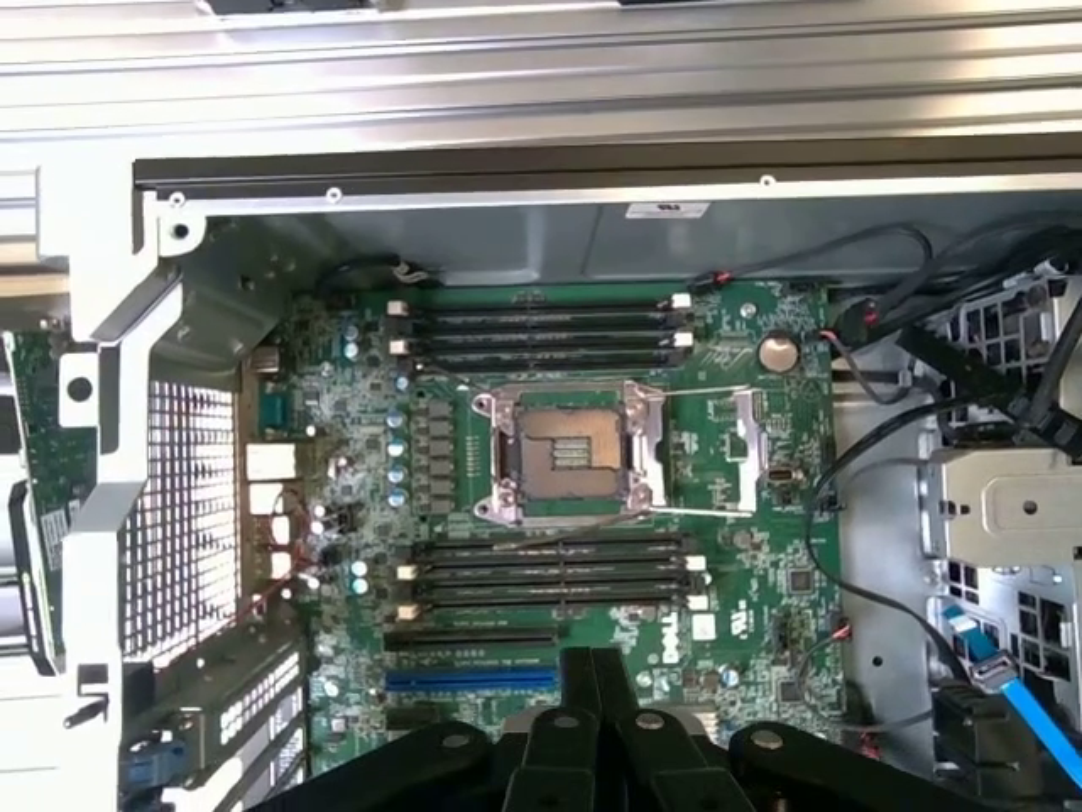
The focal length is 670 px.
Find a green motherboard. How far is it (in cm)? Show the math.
Location: (546, 469)
Endpoints: (300, 535), (803, 498)
Size in the image = √((803 − 300)² + (535 − 498)²) = 504 px
True size ≈ 27.0 cm
Depth = focal length × true size / size in the image = 670 × 27.0 / 504 = 35.9 cm
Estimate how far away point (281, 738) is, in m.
0.316
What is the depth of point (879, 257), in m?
0.297
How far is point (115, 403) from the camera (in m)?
0.223
